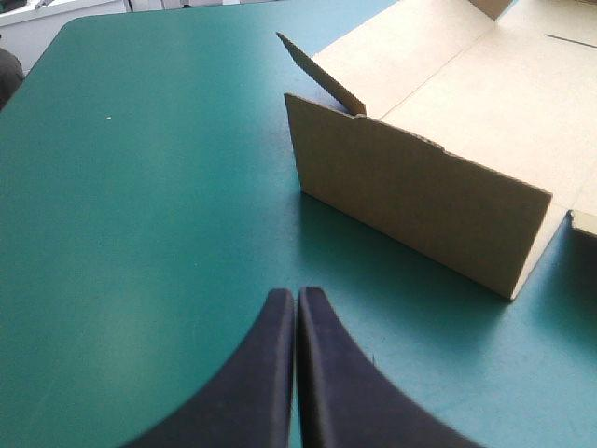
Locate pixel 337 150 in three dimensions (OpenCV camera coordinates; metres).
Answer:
(0.029, -0.035, 0.318)

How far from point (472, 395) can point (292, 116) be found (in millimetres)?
208

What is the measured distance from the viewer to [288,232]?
13.95 inches

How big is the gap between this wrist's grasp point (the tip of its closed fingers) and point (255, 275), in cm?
20.9

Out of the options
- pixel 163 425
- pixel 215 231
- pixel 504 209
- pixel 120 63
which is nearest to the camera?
pixel 163 425

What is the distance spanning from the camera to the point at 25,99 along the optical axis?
0.530m

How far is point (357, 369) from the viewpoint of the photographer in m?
0.080

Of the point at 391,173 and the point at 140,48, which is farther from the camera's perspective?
the point at 140,48

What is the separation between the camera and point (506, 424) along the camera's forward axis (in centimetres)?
24.5

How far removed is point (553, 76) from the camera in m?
0.471

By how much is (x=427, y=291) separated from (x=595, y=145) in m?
0.213

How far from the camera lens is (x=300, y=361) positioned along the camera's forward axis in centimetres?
9.9

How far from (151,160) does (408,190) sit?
0.249 metres

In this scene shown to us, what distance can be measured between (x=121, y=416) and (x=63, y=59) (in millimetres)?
497

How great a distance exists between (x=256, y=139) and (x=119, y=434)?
0.275 meters

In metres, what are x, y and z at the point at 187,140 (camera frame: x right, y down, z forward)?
(-0.106, -0.059, 0.452)

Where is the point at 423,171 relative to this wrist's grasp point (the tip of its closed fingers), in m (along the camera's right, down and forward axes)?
(0.075, -0.049, 0.157)

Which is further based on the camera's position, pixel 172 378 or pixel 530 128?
pixel 530 128

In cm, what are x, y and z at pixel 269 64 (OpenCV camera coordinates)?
(-3.1, -16.5, 55.9)

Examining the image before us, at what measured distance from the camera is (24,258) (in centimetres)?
35.1

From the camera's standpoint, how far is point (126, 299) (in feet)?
1.043

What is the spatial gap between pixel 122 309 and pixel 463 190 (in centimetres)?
23.1

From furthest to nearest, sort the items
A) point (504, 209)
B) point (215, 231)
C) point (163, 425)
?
point (215, 231), point (504, 209), point (163, 425)

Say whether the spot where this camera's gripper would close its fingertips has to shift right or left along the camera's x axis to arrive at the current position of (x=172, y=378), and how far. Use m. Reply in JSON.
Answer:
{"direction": "left", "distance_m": 0.074}

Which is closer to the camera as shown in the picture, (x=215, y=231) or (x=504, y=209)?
(x=504, y=209)

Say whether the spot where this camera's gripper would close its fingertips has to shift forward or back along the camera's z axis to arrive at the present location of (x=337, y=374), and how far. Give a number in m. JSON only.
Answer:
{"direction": "back", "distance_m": 0.042}

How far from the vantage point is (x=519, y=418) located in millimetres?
247
